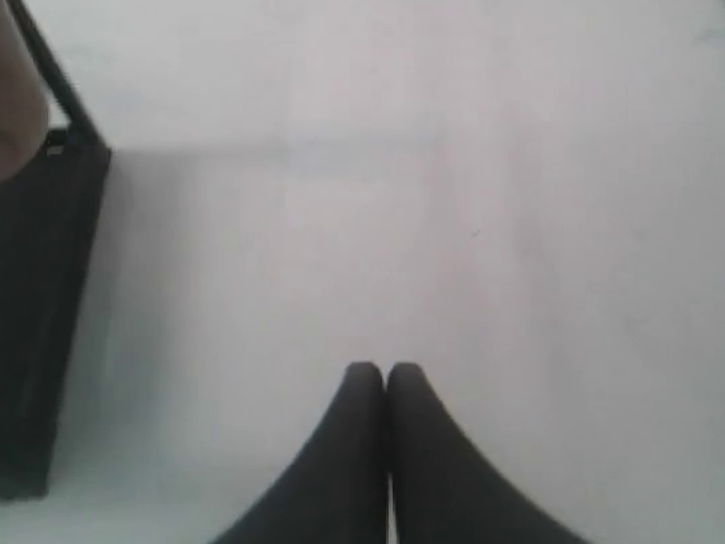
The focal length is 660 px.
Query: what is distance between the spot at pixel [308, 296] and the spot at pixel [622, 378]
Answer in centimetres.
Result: 17.4 centimetres
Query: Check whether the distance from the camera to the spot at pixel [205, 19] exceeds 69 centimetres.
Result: no
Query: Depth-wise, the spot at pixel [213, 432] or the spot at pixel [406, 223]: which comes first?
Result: the spot at pixel [213, 432]
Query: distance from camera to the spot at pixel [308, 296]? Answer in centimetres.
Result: 37.9 centimetres
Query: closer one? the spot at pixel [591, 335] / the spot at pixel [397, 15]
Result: the spot at pixel [591, 335]
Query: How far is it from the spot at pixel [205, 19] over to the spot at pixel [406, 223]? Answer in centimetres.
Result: 25.7 centimetres
